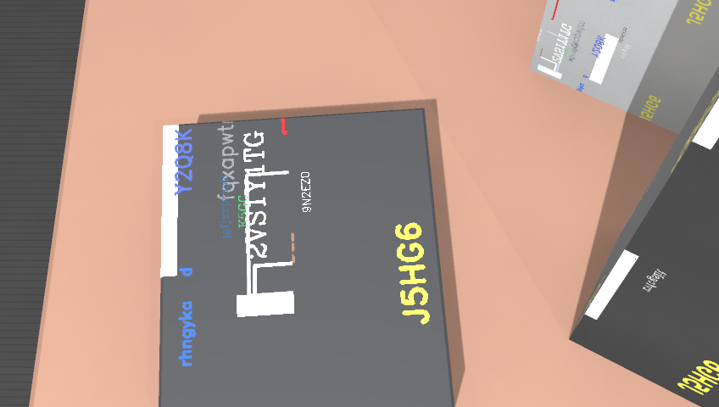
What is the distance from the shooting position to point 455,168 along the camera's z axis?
30.2cm

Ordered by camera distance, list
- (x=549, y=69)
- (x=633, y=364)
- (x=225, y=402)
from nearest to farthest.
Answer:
(x=225, y=402) < (x=633, y=364) < (x=549, y=69)

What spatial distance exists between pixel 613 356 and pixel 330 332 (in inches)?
3.14

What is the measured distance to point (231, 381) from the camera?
0.812ft

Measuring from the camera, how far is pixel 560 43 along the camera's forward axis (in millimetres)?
294

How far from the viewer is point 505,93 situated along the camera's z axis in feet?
1.02

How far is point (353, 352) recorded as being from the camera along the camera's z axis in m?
0.25

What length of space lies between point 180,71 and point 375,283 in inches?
4.17

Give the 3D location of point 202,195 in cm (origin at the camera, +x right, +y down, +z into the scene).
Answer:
(-4.2, -0.2, 26.8)

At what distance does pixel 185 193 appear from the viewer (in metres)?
0.27

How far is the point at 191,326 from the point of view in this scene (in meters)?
0.25

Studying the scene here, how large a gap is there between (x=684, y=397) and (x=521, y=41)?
120mm

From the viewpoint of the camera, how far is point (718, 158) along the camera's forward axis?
0.17m

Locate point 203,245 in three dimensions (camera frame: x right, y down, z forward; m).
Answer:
(-0.041, 0.011, 0.262)

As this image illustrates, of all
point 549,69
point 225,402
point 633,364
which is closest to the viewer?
point 225,402

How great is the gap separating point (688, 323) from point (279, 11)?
0.544 ft

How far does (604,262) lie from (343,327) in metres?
0.08

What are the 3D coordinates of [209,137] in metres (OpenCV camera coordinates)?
(-0.041, -0.018, 0.275)

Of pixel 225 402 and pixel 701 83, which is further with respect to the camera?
pixel 701 83

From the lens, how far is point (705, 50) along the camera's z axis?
0.869ft

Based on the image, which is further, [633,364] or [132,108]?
[132,108]

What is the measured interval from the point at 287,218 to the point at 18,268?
97.9 centimetres
